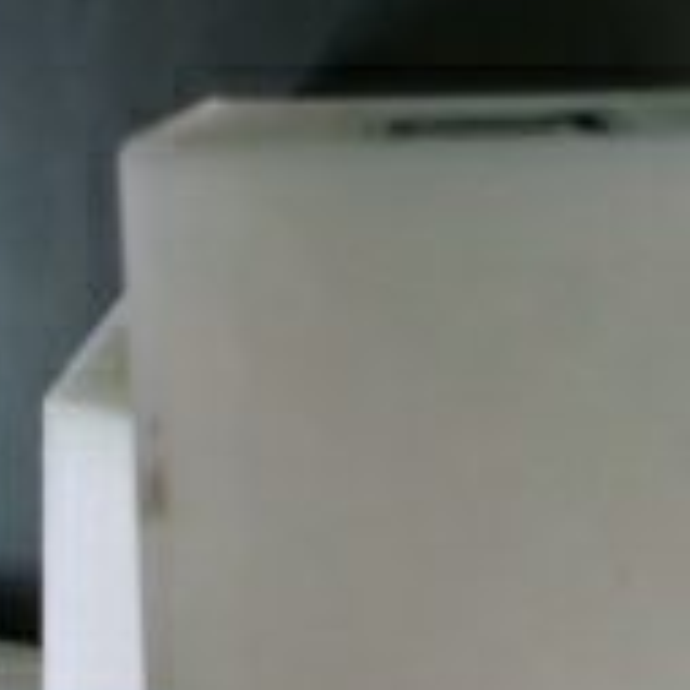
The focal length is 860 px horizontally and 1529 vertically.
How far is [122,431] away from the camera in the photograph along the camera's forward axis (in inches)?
4.56

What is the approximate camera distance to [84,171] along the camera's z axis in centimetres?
25.2

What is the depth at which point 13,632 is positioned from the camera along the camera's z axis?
0.919 ft

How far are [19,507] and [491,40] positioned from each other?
16.2cm

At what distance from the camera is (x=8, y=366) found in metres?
0.265

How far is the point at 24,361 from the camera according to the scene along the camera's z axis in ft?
0.868

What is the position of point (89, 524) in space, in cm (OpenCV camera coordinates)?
(-3.4, 1.3, 12.0)

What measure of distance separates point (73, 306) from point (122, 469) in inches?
5.95

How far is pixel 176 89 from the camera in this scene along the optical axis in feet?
0.799

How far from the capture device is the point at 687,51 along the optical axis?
0.220 meters

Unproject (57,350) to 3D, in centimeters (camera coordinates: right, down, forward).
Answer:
(-8.3, 0.1, 26.3)

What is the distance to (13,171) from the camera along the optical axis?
10.04 inches

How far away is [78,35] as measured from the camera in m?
0.245

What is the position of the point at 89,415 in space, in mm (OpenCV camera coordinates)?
(-33, 5, 116)

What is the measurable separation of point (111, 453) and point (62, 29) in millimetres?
148
